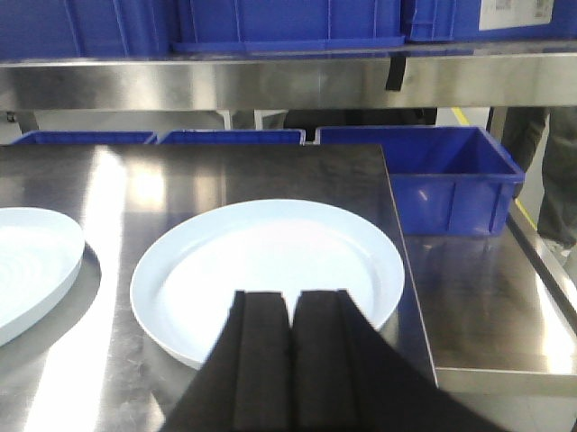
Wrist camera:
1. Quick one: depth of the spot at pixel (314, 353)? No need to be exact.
approx. 9 centimetres
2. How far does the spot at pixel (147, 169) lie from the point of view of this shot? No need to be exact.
approx. 51 centimetres
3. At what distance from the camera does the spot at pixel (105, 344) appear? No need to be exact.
approx. 28 centimetres
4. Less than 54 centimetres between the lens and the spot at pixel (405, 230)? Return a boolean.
false
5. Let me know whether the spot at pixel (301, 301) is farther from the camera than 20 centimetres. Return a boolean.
false
